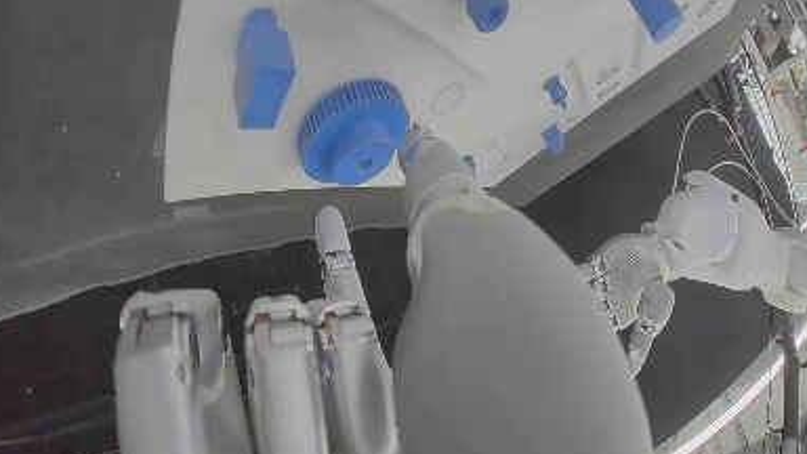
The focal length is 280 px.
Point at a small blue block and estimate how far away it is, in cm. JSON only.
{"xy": [263, 68], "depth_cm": 6.6}
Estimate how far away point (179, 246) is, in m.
0.158
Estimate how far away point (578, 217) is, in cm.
89.2
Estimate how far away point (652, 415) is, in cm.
87.0
